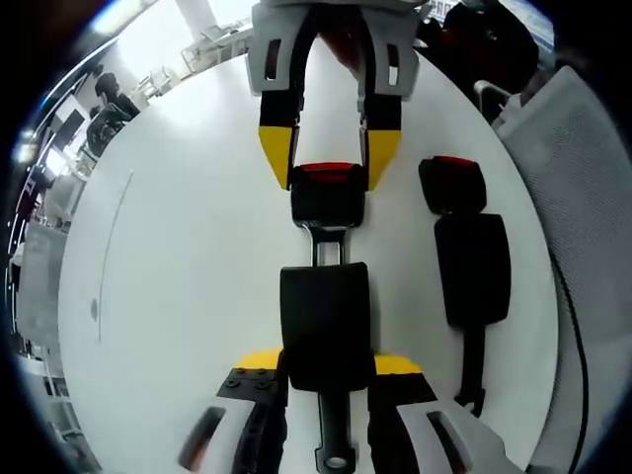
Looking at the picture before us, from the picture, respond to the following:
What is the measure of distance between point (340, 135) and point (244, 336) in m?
0.198

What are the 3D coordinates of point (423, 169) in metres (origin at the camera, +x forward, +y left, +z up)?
(0.141, -0.075, 0.063)

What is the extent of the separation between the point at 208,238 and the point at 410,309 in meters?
0.174

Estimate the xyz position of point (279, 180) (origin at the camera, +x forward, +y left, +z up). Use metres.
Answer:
(0.134, 0.032, 0.048)

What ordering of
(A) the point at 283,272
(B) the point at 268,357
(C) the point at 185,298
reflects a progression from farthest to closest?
(C) the point at 185,298
(A) the point at 283,272
(B) the point at 268,357

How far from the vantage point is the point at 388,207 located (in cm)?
15.6

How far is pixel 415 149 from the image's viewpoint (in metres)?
0.172

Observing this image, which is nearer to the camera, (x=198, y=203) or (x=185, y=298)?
(x=185, y=298)

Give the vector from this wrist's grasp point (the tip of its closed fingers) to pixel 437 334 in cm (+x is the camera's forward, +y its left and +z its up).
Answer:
(1.0, -7.5, -0.1)

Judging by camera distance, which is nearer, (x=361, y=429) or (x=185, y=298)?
(x=361, y=429)

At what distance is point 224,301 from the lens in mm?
147

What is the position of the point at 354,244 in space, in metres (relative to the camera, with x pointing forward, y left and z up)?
(0.150, -0.020, 0.005)

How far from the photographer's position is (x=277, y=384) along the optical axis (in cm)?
6.9

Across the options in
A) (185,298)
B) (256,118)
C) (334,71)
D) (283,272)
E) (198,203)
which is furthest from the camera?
(334,71)

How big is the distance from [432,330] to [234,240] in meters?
0.167

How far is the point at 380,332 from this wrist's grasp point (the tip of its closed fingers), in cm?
3.6

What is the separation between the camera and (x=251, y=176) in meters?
0.179

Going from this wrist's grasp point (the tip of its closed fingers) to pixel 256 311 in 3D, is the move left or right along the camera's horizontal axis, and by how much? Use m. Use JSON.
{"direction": "left", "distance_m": 0.055}

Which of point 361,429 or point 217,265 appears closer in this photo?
point 361,429

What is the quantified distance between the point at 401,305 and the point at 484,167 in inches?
6.81

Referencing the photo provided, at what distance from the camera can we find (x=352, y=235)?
0.153 m

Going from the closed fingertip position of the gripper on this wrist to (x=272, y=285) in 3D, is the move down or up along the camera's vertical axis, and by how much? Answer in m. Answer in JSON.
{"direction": "up", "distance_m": 0.033}

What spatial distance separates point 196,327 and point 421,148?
26.3cm

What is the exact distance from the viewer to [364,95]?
0.094 m

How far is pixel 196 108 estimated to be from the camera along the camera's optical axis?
0.252 meters

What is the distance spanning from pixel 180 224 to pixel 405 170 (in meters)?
0.223

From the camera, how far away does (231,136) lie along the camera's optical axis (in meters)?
0.204
